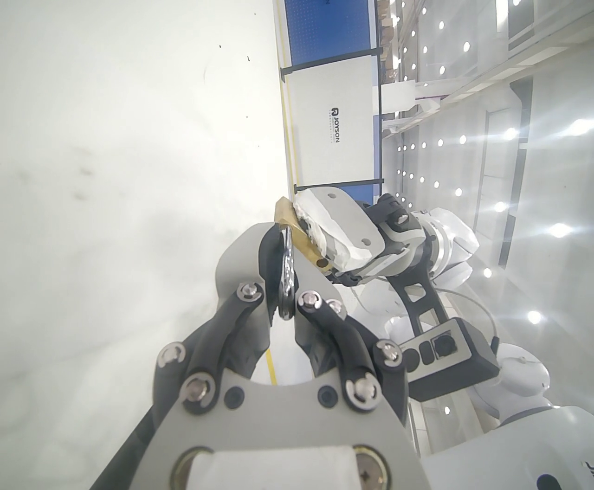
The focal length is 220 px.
Operator: Need depth of the silver key at column 287, row 274 from the camera. [meters]
Robot: 0.101 m.
Operator: Need depth of the brass padlock at column 298, row 228 from the camera. [meters]
Robot: 0.140 m.
Operator: Need depth of the point at column 512, row 125 from the camera. [meters]
Robot: 3.810 m.
Operator: Need depth of the point at column 316, row 180 from the camera. [meters]
Robot: 3.010 m.
Operator: Need depth of the point at column 260, row 100 from the camera. [meters]
Robot: 0.429 m.
Operator: Need depth of the point at column 353, row 119 from the camera. [meters]
Robot: 2.622 m.
